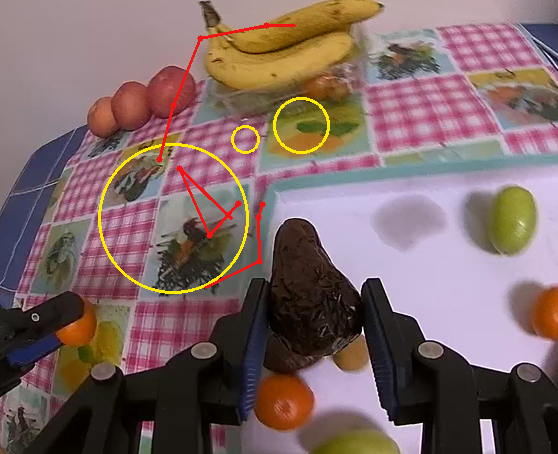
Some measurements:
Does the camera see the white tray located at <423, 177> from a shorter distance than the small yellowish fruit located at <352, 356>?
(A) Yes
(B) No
(B) No
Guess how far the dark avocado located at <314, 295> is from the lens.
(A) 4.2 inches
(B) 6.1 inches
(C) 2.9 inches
(A) 4.2 inches
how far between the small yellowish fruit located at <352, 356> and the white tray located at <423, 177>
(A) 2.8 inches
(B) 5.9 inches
(B) 5.9 inches
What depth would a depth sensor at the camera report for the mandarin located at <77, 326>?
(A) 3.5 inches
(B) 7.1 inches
(B) 7.1 inches
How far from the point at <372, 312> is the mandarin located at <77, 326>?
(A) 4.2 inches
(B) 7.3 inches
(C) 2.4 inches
(B) 7.3 inches
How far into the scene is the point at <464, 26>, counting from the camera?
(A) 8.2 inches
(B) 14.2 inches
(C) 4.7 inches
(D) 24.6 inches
(B) 14.2 inches
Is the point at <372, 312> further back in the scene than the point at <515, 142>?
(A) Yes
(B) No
(B) No
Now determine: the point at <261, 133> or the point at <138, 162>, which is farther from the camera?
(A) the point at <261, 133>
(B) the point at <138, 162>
(B) the point at <138, 162>
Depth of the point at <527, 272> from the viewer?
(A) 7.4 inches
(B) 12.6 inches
(A) 7.4 inches
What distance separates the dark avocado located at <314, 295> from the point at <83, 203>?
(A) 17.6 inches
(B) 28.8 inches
(A) 17.6 inches
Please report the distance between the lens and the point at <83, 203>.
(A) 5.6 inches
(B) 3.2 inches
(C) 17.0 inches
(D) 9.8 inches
(C) 17.0 inches
